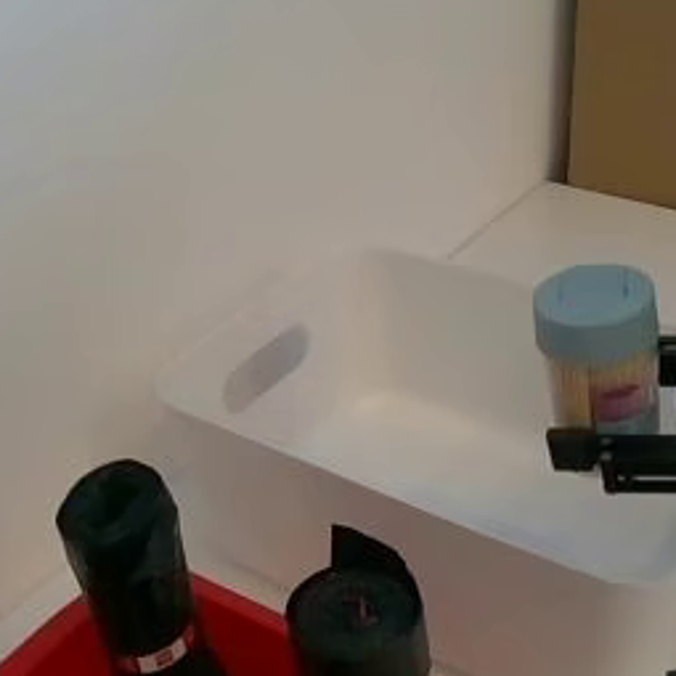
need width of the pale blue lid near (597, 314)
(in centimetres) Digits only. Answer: 4.9
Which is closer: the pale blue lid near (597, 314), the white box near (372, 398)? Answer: pale blue lid
